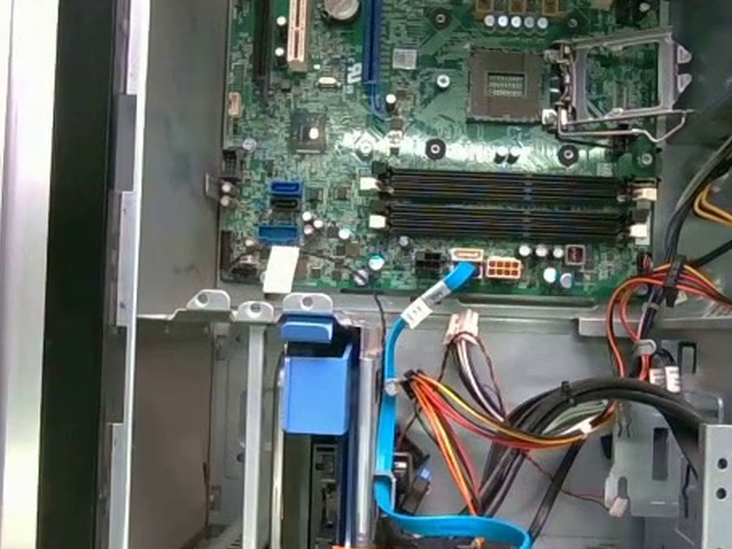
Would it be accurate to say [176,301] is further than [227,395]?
No

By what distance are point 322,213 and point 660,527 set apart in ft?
0.824

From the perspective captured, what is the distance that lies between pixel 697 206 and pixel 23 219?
1.265ft

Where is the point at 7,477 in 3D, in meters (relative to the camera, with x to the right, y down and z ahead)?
(-0.214, 0.122, 0.388)

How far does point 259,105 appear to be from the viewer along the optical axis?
368mm

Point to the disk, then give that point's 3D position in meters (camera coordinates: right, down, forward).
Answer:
[311, 461], at (-0.019, 0.065, 0.220)

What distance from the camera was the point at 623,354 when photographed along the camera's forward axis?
340 millimetres

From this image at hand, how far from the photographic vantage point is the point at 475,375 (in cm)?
33.3

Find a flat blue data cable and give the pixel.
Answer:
[417,528]

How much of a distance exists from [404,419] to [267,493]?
0.472 feet

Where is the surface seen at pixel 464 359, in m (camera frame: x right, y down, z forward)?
(0.053, 0.046, 0.340)

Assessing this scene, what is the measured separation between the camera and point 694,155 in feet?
1.177

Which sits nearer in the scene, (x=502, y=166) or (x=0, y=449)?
(x=502, y=166)

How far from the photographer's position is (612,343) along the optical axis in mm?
333

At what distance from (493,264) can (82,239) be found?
0.688 feet

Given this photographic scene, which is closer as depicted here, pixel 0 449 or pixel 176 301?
pixel 176 301

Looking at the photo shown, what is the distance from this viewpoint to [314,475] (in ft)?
0.719

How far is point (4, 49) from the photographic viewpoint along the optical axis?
0.408 m

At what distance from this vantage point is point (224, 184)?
14.21 inches
